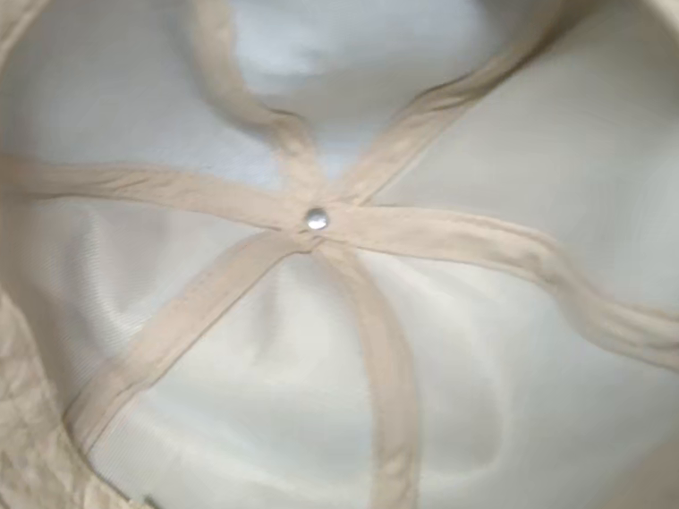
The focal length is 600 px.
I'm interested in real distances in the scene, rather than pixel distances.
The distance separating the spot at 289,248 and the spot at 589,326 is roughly 85 millimeters.
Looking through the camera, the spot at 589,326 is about 155 millimeters away.
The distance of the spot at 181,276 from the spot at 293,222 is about 40 millimeters.
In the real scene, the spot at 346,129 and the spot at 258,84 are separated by 32 millimeters, point to point.
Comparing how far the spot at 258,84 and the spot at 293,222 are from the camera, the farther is the spot at 293,222.
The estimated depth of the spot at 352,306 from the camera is 193 millimeters.
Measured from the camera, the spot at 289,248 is 197 millimeters away.
